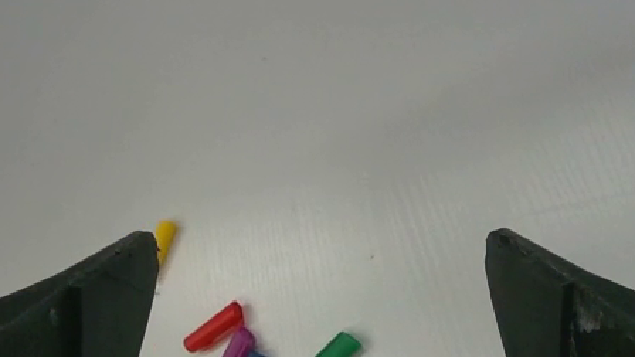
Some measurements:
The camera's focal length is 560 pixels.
If this image had been mistakenly mirrored left-to-right, on which side of the red cap @ (216, 330) would the green cap @ (345, 346) appear, right or left?
Left
If the wrist camera rolled 180 degrees about its lens axis, on which side of the green cap @ (345, 346) would the purple cap @ (240, 346) appear, left or right?
Right
